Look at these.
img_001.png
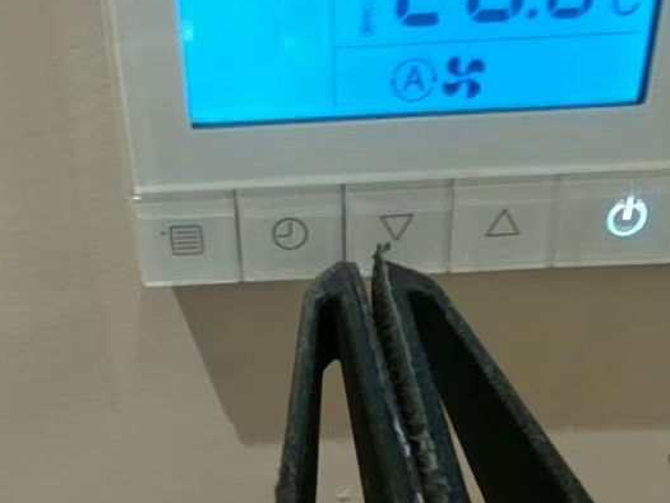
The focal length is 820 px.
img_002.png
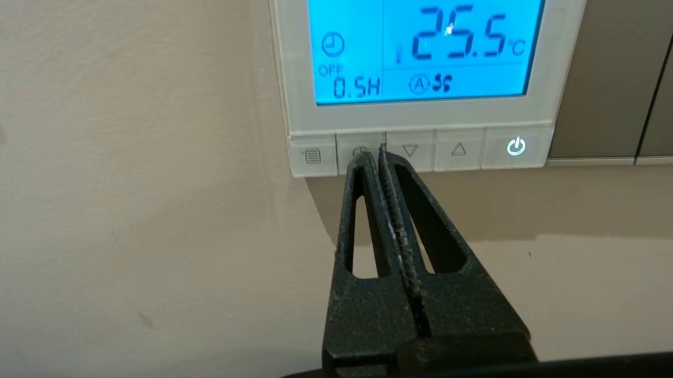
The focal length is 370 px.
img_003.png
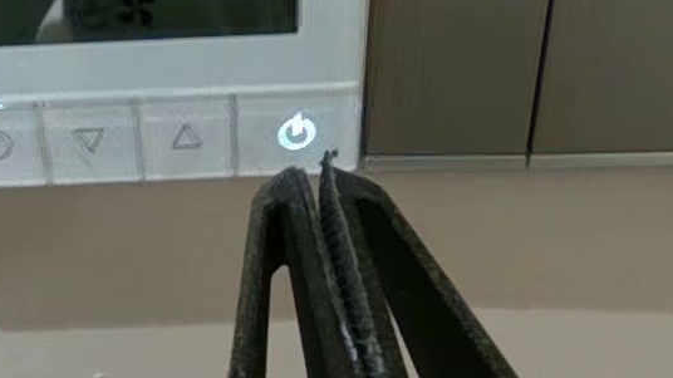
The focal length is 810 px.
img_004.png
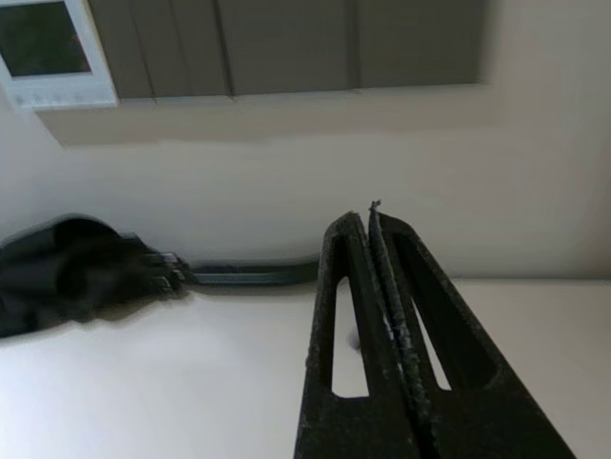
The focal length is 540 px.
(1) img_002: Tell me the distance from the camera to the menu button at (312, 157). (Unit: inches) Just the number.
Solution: 4.6
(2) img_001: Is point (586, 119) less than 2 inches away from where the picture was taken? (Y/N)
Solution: N.
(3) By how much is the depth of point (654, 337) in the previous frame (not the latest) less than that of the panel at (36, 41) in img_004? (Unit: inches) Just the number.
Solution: 6.3
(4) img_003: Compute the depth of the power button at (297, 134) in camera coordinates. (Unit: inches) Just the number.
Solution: 5.1
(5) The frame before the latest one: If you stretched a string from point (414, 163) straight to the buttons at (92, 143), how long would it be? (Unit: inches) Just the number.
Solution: 2.1
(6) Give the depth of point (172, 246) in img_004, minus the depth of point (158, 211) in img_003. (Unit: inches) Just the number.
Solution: 12.9
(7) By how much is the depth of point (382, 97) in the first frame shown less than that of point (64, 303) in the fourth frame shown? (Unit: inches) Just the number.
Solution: 11.8
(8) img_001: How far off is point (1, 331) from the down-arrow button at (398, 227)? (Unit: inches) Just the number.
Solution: 2.9
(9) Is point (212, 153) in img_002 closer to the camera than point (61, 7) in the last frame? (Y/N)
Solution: Y.
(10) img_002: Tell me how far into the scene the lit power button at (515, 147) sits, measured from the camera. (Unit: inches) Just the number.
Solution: 4.6
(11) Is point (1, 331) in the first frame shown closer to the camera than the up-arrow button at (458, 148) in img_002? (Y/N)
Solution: N.
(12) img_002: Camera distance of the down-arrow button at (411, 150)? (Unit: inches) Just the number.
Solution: 4.6
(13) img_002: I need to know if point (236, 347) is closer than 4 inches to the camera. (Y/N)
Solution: N.
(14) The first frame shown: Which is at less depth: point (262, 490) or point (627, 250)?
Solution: point (627, 250)
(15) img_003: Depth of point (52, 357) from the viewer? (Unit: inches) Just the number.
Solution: 6.5
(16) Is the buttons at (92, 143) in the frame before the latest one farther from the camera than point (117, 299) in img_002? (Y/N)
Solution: N.
